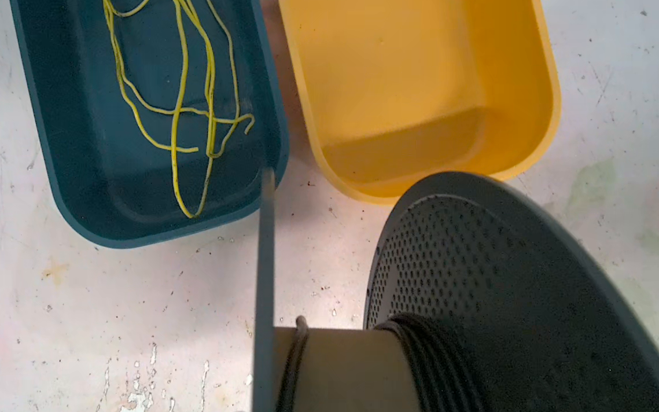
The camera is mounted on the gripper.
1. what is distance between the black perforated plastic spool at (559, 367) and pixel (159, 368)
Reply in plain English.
Approximately 0.299m.
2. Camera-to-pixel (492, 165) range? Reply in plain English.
It's 0.300m away.
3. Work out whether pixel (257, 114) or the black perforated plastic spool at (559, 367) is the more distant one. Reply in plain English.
Pixel (257, 114).
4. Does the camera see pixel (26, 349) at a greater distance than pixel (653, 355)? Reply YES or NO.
YES
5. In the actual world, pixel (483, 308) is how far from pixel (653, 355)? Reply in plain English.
It comes to 0.044m.
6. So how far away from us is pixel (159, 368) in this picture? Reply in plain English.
Its depth is about 0.303m.
